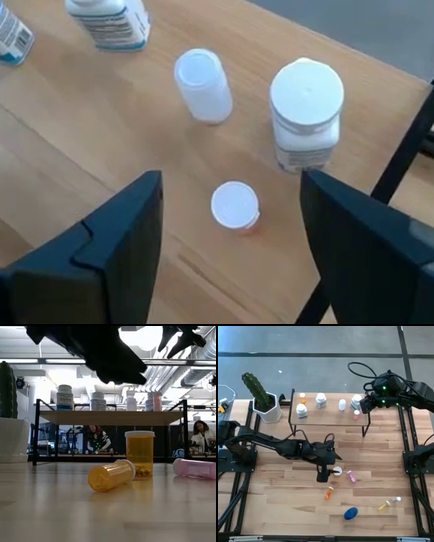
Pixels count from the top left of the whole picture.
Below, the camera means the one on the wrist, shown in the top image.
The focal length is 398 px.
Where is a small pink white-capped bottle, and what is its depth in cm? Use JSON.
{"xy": [234, 206], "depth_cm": 22.1}
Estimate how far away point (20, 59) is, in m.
0.358
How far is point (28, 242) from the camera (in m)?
0.452
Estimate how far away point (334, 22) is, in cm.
144.3
